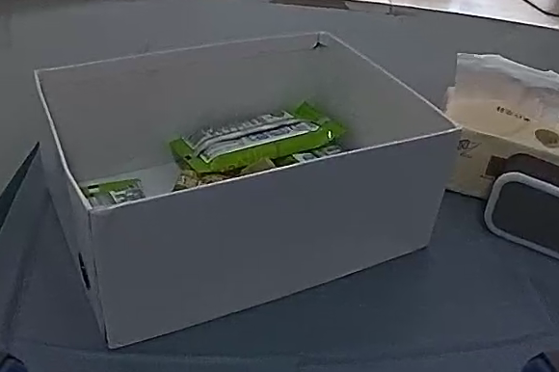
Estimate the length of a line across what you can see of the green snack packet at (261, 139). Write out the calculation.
True size ≈ 15.6 cm
Opposite edges: (179, 161), (333, 120)
Size in the image = √((333 − 179)² + (161 − 120)²) = 159 px
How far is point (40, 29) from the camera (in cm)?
64.9
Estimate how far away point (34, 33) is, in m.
0.651
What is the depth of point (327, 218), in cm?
41.8
